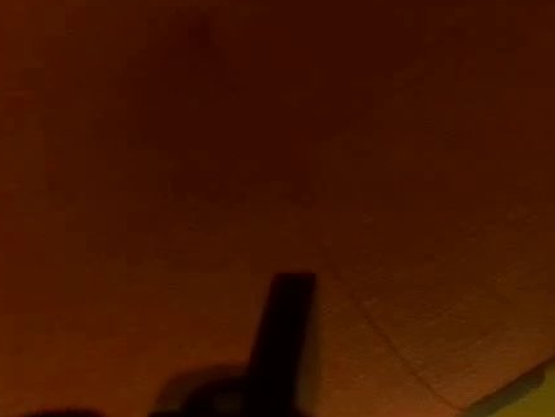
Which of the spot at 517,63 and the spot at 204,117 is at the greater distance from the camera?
The spot at 204,117
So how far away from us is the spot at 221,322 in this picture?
About 414 mm
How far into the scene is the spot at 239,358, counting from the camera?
About 410 mm
